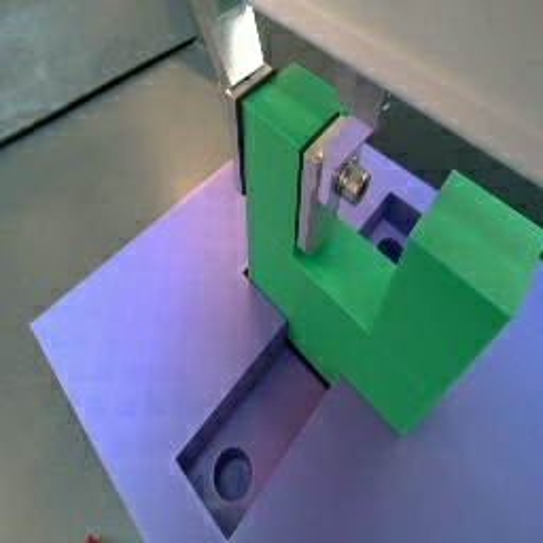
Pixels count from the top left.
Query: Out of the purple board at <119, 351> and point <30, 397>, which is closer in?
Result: the purple board at <119, 351>
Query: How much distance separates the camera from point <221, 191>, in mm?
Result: 226 mm
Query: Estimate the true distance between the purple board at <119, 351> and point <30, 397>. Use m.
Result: 0.093 m
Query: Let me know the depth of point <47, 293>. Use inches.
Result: 9.8 in
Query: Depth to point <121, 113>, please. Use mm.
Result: 364 mm
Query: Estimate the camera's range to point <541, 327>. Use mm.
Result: 177 mm
